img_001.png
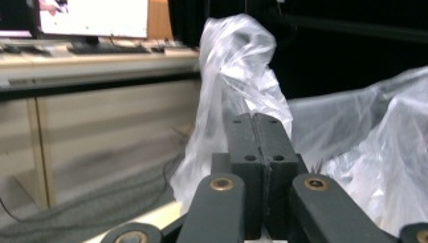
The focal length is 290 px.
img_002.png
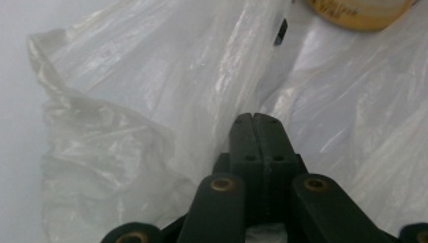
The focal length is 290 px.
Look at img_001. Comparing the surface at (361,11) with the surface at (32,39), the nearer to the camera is the surface at (361,11).
